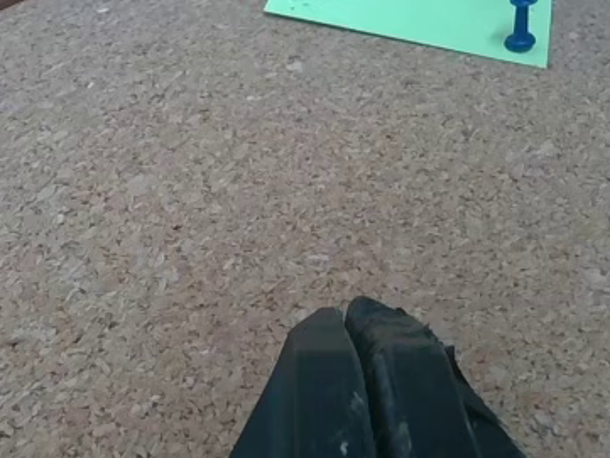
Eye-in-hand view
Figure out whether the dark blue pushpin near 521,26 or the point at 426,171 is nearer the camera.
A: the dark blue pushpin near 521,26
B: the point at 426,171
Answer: B
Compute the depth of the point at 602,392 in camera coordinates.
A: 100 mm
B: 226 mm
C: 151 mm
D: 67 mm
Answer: A
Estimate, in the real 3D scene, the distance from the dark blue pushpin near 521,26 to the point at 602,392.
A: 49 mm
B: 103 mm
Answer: B
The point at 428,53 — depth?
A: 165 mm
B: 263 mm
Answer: A
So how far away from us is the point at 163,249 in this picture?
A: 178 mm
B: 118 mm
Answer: B
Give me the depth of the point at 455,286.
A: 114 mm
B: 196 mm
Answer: A
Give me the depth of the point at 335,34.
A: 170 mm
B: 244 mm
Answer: A
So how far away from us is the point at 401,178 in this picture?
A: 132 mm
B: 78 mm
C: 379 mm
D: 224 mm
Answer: A
